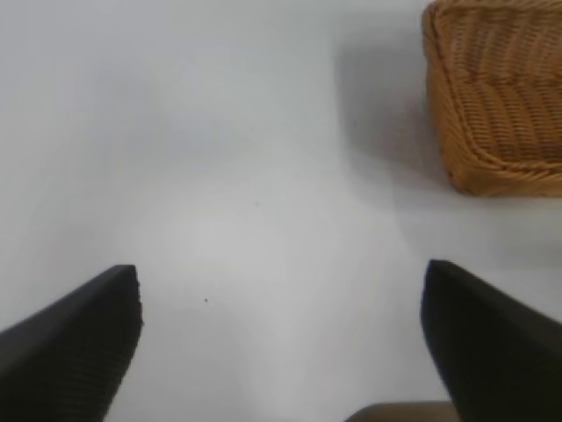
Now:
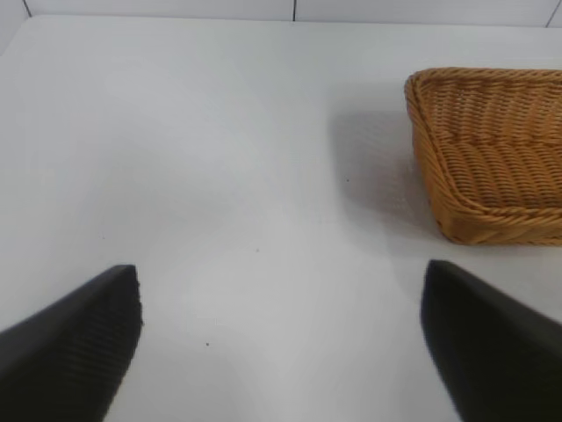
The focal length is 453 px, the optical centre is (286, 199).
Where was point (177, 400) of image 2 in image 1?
[175, 357]
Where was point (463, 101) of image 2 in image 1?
[484, 35]
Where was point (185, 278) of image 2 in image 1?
[180, 230]
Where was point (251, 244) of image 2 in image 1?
[249, 195]
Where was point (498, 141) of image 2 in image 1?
[518, 81]
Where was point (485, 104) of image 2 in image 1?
[508, 38]
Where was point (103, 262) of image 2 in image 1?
[91, 213]
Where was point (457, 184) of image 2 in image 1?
[472, 129]
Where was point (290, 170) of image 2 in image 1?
[291, 112]
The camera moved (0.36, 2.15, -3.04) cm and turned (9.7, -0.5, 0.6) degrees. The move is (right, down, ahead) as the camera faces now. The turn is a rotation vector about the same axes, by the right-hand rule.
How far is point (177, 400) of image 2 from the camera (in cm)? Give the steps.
In image 1: (175, 357)
Lens distortion: small
Without the rotation = (175, 357) rotated by (-9.7, 0.5, -0.6) degrees = (173, 450)
Disparity in y = 450 - 400 = 50 px
Pixels from centre = 450 - 199 = 251 px
Depth = (focal length × move down - pixels from centre × move ahead) / disparity = (453 × 2.15 - 251 × (-3.04)) / 50 = (973.95 - (-763.04)) / 50 = 1736.99 / 50 = 34.7 cm
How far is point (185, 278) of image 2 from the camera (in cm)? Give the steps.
In image 1: (180, 230)
Lens distortion: small
Without the rotation = (180, 230) rotated by (-9.7, 0.5, -0.6) degrees = (182, 310)
Disparity in y = 310 - 278 = 32 px
Pixels from centre = 310 - 199 = 111 px
Depth = (focal length × move down - pixels from centre × move ahead) / disparity = (453 × 2.15 - 111 × (-3.04)) / 32 = (973.95 - (-337.44)) / 32 = 1311.39 / 32 = 41.0 cm
